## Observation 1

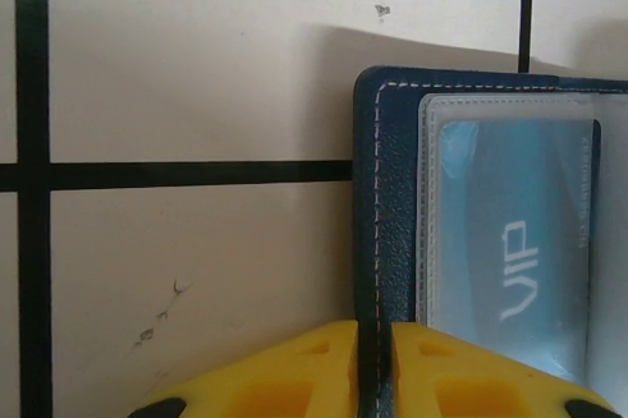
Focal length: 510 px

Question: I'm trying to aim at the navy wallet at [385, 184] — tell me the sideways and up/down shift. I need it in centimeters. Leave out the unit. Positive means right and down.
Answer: (+0.2, -2.9)

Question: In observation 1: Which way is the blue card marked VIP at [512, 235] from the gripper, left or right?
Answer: right

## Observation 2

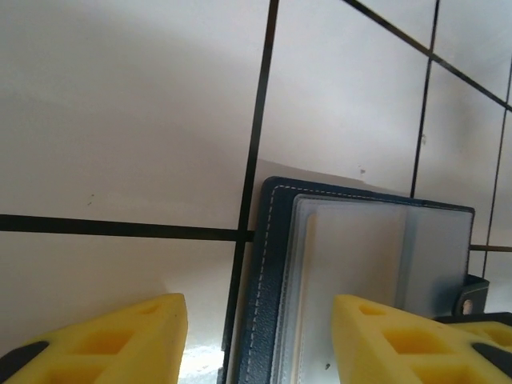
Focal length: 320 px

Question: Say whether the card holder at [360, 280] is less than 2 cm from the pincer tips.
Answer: No.

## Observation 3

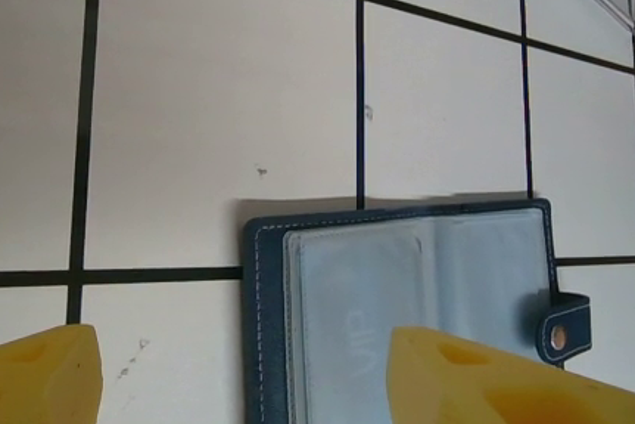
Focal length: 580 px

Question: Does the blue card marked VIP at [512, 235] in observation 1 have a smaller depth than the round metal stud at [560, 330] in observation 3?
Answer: Yes.

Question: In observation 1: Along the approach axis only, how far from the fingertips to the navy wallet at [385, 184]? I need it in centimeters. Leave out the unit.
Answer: 0.9

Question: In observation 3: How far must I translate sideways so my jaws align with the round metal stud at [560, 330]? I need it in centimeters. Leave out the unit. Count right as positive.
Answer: +12.8

